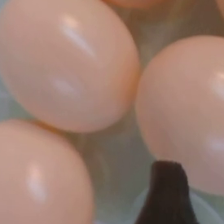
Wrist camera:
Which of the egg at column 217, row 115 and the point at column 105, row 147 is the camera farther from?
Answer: The point at column 105, row 147
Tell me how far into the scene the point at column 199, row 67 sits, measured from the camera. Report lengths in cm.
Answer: 12.8 centimeters
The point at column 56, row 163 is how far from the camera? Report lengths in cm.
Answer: 15.1 centimeters
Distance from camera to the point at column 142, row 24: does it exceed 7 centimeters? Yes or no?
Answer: Yes
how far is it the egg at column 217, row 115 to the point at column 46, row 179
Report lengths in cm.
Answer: 5.5 centimeters
